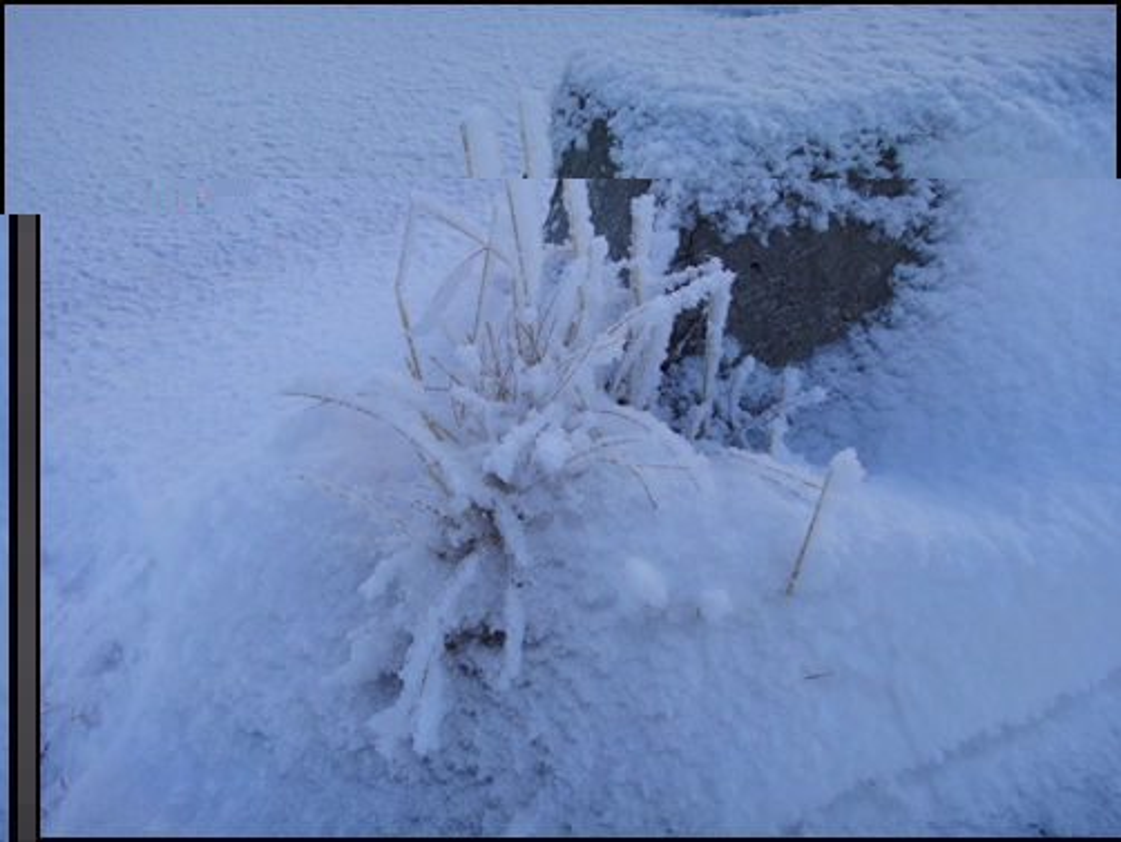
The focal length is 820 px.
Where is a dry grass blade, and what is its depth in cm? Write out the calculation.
Position in the image: (809, 534)
Opposite edges: (787, 595), (831, 470)
Size in the image = sqrt((831 - 787)**2 + (595 - 470)**2) = 133 px
Physical size ~ 9.6 cm
Distance from the camera = focal length * physical size / size in the image = 820 * 9.6 / 133 = 59.2 cm
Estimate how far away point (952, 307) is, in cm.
88.3
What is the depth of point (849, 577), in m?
0.610
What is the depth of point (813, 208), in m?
0.863
